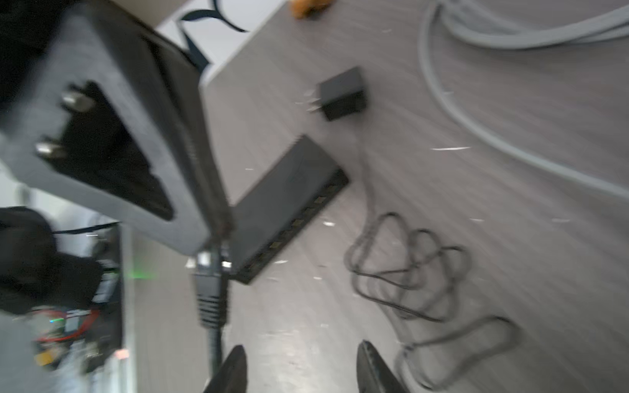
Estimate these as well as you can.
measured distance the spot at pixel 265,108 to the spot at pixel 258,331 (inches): 10.5
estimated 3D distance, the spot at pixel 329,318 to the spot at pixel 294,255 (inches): 2.5
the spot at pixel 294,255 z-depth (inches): 9.5
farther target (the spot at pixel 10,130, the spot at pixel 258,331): spot at pixel 258,331
